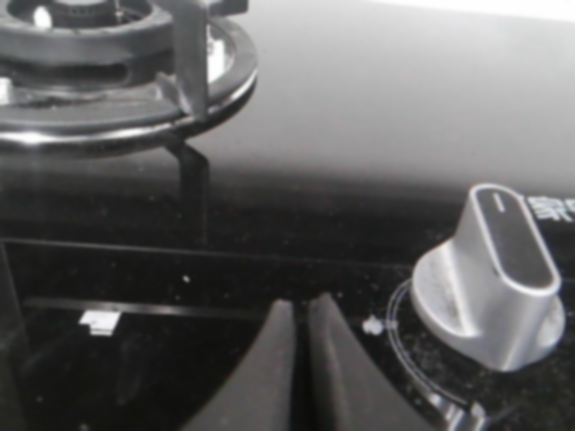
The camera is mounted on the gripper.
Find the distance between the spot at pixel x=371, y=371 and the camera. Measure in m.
Approximately 0.076 m
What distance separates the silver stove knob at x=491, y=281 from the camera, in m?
Approximately 0.140 m
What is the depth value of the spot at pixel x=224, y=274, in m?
Approximately 0.188 m
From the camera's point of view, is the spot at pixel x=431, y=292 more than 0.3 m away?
Nope
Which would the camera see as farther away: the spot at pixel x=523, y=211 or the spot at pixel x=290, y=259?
The spot at pixel x=290, y=259
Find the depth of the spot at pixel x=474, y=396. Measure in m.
Approximately 0.154 m
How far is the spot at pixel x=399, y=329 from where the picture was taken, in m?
Approximately 0.171 m
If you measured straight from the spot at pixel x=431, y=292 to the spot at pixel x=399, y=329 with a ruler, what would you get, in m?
Approximately 0.018 m
